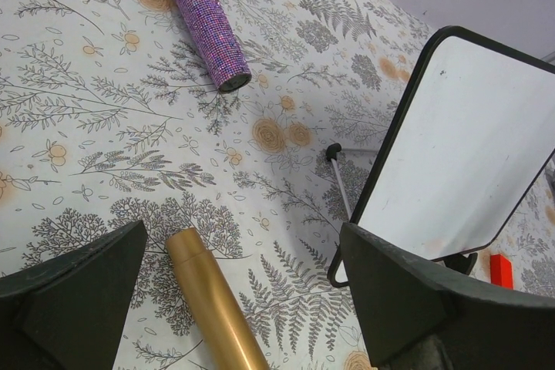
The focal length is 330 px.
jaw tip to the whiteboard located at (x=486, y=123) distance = 25 centimeters
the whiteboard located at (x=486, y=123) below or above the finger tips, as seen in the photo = above
